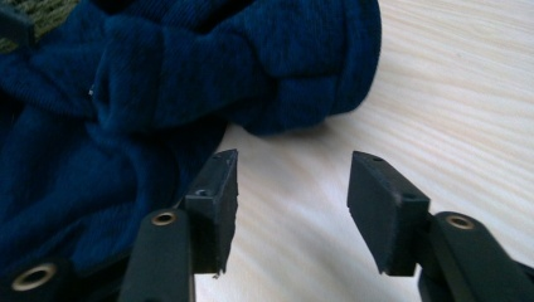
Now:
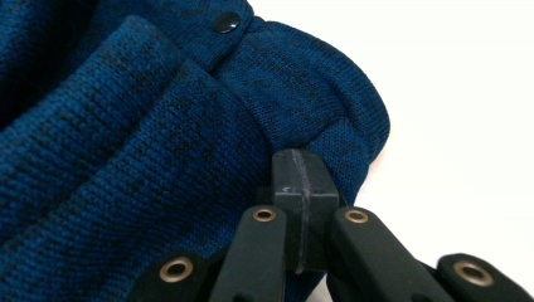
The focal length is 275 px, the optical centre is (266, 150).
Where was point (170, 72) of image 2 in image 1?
moved
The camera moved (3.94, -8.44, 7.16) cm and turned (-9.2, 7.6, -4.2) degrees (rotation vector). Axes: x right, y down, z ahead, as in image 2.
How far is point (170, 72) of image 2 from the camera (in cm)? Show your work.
Same point in image 1: it moved, so can't triangulate
Depth: about 8.5 cm
